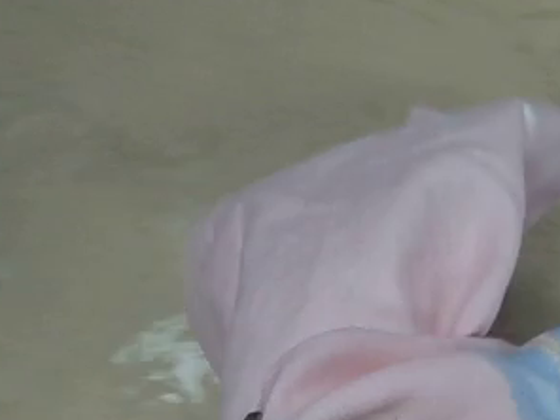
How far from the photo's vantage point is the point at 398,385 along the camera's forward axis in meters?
0.161

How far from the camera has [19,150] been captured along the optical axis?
1.473 feet

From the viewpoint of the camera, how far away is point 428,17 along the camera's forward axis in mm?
465

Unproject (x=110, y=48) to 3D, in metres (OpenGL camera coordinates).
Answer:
(-0.093, 0.089, -0.468)

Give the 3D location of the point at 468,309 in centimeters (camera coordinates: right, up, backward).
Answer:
(5.1, -2.7, -21.4)

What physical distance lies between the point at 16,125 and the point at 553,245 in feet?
0.962

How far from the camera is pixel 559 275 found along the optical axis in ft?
1.337

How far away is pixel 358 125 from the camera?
0.443 m

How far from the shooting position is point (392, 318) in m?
0.204

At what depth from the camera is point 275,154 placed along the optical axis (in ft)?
1.442

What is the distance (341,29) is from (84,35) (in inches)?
5.66

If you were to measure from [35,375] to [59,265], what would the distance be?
5.7 centimetres

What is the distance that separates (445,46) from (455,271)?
0.868 ft

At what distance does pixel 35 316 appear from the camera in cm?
41.6

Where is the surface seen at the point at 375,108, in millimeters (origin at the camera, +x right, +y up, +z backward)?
(53, 54, -446)

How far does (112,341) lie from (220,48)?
0.172 meters

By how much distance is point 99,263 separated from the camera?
1.390 ft

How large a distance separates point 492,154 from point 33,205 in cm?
27.4
